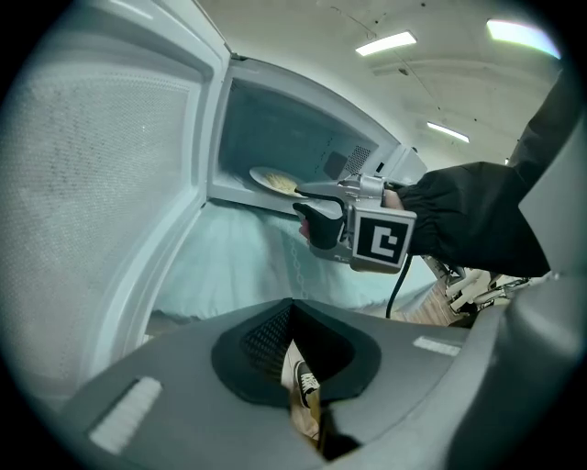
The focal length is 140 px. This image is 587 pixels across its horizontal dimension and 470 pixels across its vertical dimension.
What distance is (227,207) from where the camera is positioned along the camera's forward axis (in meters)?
0.258

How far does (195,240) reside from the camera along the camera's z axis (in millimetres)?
176

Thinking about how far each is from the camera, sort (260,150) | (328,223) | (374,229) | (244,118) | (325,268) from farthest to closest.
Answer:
(260,150)
(244,118)
(325,268)
(328,223)
(374,229)

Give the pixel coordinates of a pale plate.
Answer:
(260, 173)

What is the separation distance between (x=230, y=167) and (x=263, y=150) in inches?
5.90

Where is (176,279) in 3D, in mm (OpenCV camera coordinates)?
(-136, 57, 130)

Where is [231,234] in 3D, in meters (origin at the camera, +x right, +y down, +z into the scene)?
(-0.099, 0.005, 0.216)

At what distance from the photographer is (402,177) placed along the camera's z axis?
232mm

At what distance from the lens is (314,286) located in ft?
0.693

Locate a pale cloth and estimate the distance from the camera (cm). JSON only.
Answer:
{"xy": [238, 257], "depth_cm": 19.1}

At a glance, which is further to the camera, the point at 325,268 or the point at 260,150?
the point at 260,150

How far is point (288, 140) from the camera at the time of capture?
37.9cm

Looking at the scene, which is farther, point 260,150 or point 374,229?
point 260,150

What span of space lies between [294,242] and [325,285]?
0.097 m

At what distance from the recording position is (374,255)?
0.129 metres

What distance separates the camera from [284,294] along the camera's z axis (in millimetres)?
180

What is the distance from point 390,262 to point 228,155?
16.83 inches

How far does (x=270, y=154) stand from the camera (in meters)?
0.402

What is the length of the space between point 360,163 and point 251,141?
316 mm
